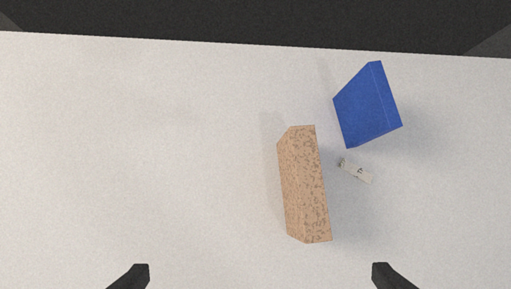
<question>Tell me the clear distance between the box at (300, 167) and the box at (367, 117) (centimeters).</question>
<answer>8.4 centimetres.</answer>
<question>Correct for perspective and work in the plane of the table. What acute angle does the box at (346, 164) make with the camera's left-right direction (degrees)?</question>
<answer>30 deg.</answer>
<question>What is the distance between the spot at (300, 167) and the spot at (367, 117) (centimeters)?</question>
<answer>12.8 centimetres.</answer>
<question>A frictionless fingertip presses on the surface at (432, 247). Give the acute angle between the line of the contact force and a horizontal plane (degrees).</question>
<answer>90 deg.</answer>
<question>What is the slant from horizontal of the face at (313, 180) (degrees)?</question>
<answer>0 deg.</answer>
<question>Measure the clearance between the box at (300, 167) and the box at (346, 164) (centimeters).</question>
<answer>6.5 centimetres.</answer>
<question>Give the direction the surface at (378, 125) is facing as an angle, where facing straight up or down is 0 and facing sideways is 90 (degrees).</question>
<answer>90 deg.</answer>
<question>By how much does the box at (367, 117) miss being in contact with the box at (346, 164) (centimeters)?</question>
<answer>1.8 centimetres.</answer>
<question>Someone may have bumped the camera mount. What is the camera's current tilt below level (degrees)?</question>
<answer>75 deg.</answer>
